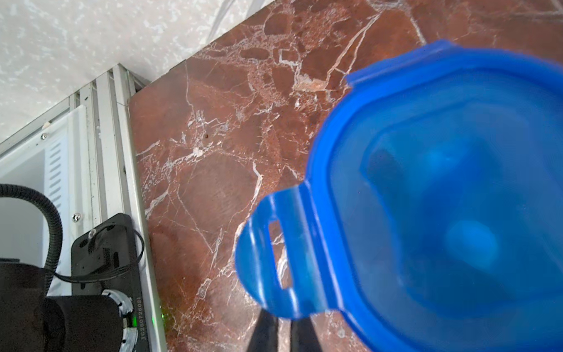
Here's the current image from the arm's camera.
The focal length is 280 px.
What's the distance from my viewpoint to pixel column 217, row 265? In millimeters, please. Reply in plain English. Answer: Approximately 250 mm.
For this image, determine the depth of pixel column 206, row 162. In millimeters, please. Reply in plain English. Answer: Estimated at 289 mm.
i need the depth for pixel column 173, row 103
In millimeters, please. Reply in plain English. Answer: I'd estimate 332 mm.
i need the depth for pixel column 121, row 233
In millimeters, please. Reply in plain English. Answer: Approximately 280 mm.
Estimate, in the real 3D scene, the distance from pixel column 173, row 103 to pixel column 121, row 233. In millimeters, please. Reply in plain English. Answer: It comes to 146 mm.
